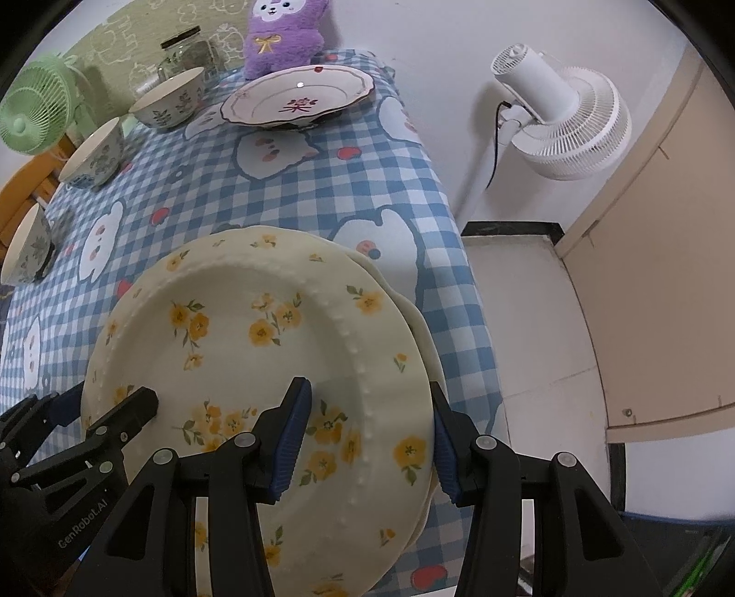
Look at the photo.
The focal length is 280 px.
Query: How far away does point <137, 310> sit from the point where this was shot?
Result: about 12.8 cm
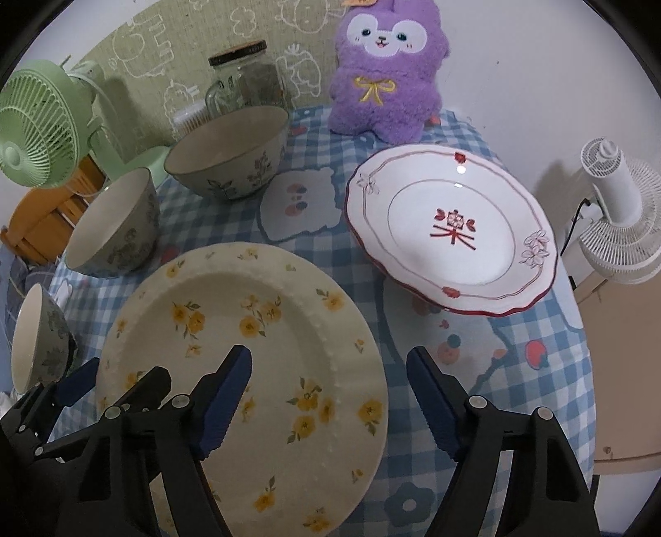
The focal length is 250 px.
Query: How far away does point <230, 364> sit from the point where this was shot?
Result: about 9.5 cm
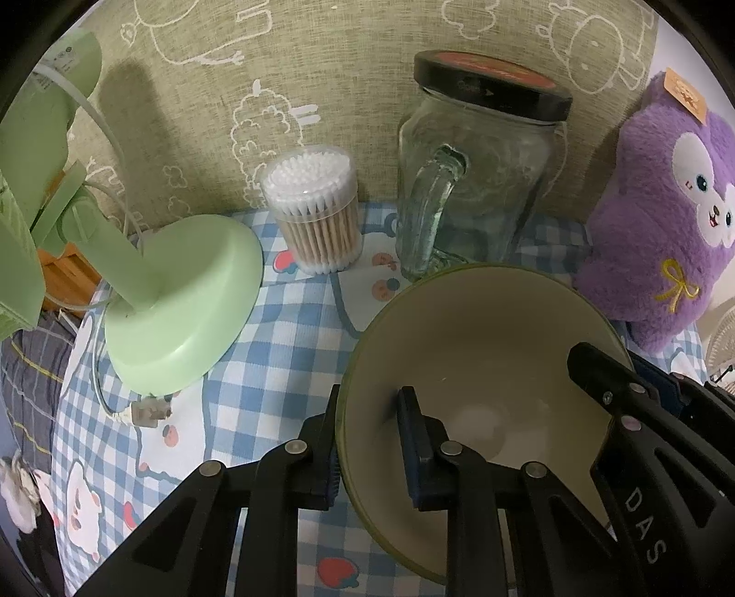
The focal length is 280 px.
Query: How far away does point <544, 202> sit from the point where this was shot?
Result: about 19.8 cm
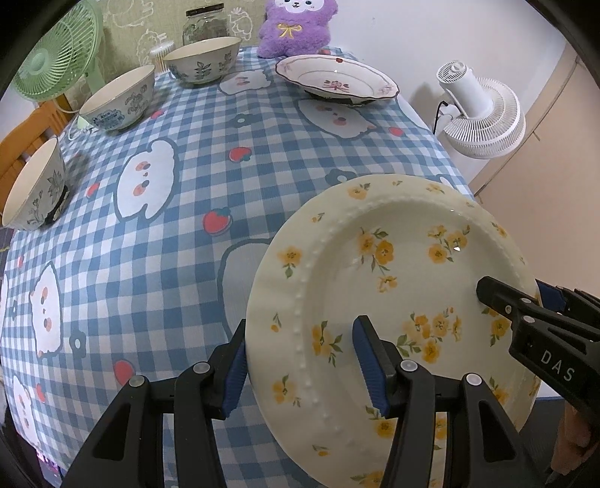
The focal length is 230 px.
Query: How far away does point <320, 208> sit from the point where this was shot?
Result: about 12.8 cm
